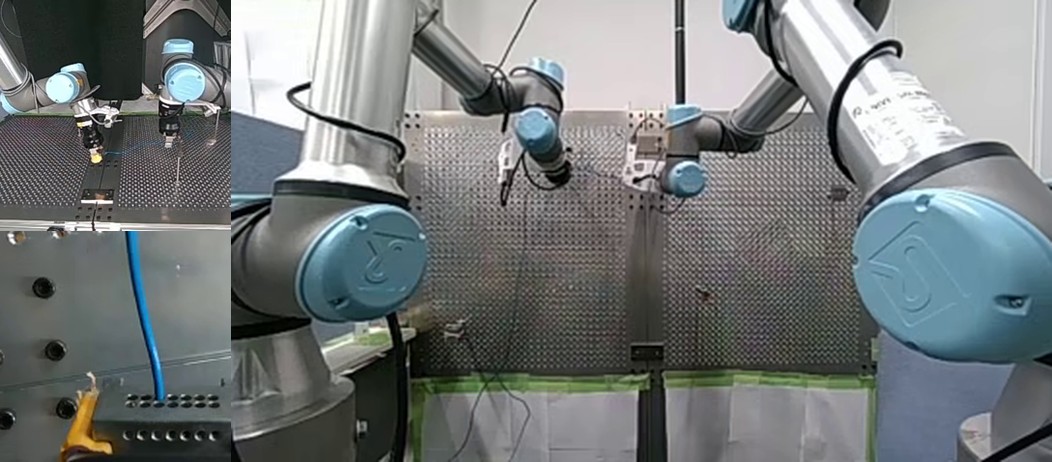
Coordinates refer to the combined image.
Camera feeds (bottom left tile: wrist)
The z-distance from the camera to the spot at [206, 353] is 21.9 centimetres.
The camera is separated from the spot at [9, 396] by 22.6 centimetres.
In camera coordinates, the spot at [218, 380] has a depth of 22.1 centimetres.
